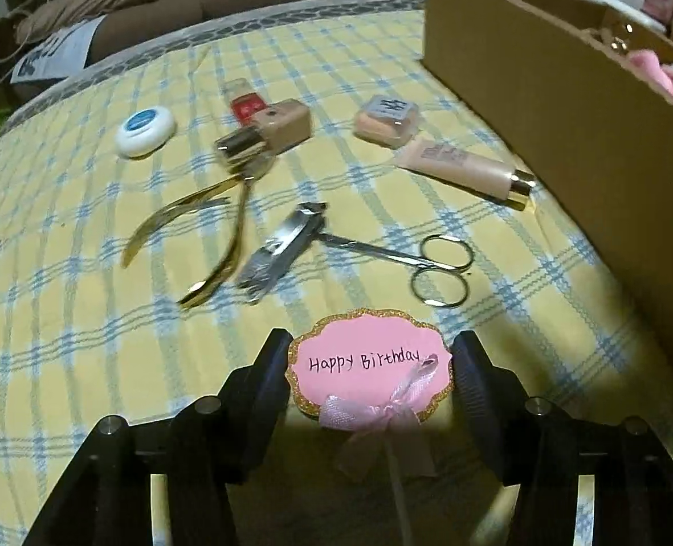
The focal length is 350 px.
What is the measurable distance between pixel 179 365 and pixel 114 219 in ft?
0.326

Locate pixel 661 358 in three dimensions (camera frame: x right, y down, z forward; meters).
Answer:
(0.148, 0.044, 0.107)

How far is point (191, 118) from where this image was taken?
0.216m

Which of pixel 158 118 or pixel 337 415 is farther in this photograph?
pixel 158 118

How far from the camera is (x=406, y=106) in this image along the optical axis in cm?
18.4

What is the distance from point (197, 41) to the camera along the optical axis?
32.8cm

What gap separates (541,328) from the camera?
0.125m

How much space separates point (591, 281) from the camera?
0.441ft

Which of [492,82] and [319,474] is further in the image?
[492,82]

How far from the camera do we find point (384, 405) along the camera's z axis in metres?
0.107

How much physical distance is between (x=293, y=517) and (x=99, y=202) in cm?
19.3

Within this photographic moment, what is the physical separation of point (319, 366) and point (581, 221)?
0.483 ft

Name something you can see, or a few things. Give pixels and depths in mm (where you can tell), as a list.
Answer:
- red-labelled bottle [241, 101]: 217 mm
- cream tube [466, 166]: 162 mm
- beige bottle [273, 132]: 179 mm
- white round tin [146, 139]: 193 mm
- small pot [387, 120]: 181 mm
- yellow checked cloth [62, 325]

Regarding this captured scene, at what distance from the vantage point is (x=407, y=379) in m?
0.110

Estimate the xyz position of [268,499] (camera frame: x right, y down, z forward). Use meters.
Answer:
(-0.024, 0.074, 0.096)

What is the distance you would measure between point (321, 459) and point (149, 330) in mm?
85

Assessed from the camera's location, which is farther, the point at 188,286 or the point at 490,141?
the point at 490,141

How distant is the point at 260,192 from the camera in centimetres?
17.2
